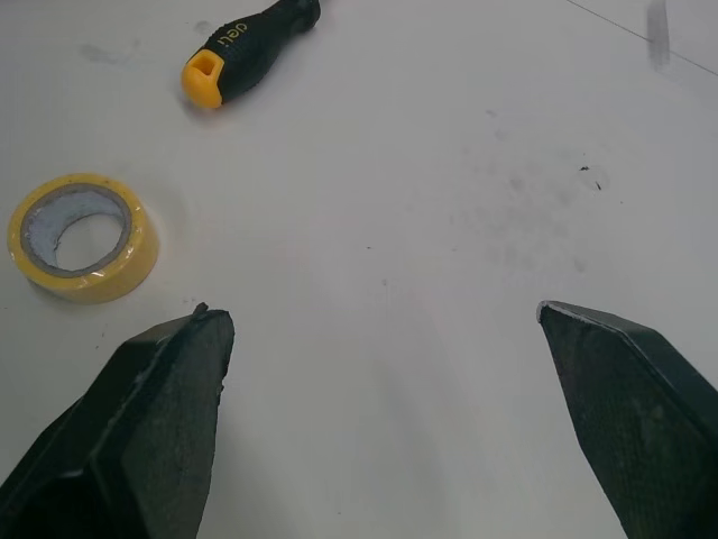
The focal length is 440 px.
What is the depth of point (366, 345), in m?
0.175
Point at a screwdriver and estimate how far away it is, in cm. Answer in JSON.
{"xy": [238, 55], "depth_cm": 18.9}
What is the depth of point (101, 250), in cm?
17.1
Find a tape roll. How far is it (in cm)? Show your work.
Location: (73, 197)
Edges: (51, 180), (111, 299)
Apparent size = sqrt((111 - 51)^2 + (299 - 180)^2) = 133 px
Physical size: about 4.9 cm
Distance from the camera = focal length * physical size / apparent size = 440 * 4.9 / 133 = 16.2 cm
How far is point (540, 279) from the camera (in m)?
0.200
